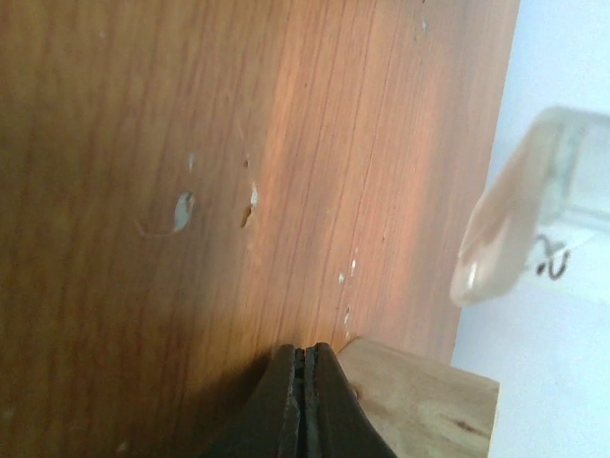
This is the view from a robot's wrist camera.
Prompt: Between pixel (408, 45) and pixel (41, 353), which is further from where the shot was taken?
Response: Pixel (408, 45) lies farther out.

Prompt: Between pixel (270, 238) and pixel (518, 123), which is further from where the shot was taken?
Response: Pixel (518, 123) lies farther out.

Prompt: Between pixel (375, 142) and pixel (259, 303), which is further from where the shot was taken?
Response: Pixel (375, 142) lies farther out.

